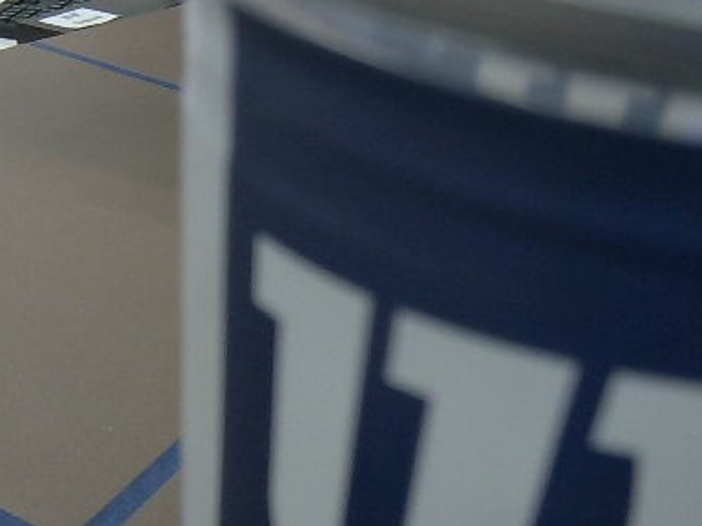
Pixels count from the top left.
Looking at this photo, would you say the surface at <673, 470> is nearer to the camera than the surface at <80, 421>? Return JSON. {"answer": true}
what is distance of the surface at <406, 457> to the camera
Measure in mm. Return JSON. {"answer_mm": 120}
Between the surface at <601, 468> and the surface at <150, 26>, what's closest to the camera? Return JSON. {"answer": "surface at <601, 468>"}
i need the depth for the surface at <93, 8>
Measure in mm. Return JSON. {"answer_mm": 974}
